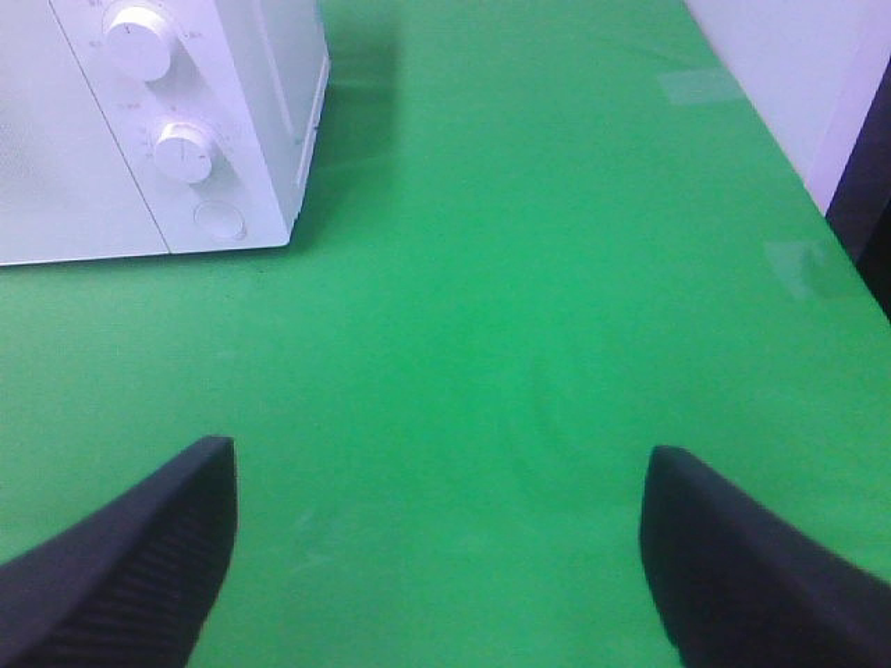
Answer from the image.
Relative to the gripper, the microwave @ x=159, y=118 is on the left.
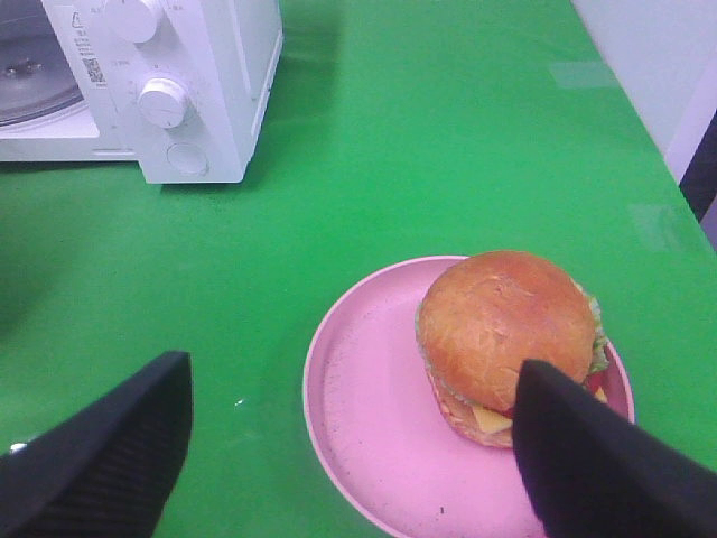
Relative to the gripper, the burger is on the right.
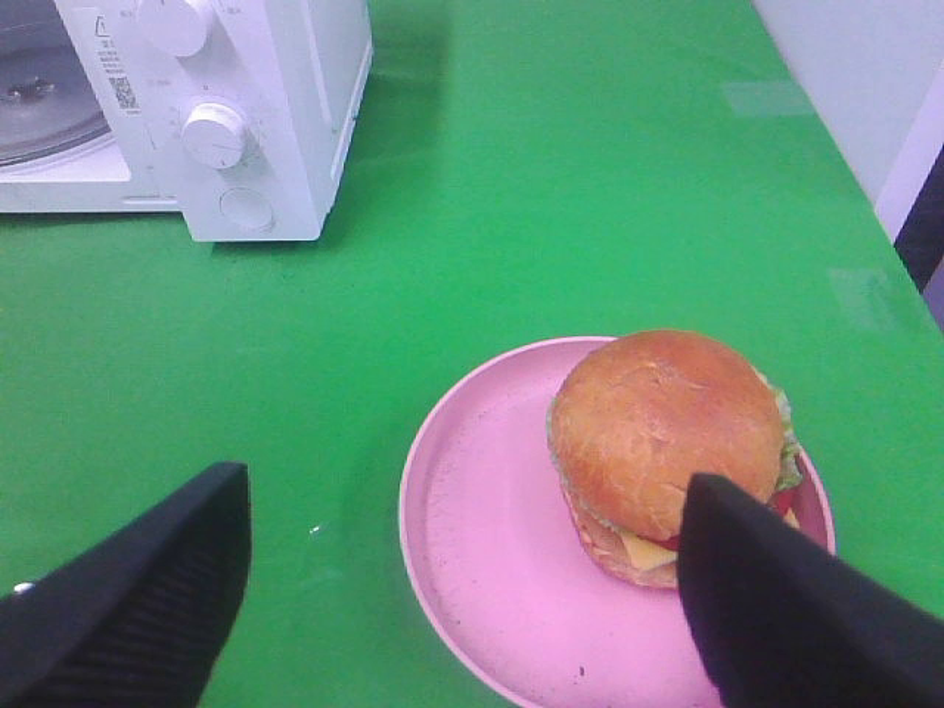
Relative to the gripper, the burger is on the right.
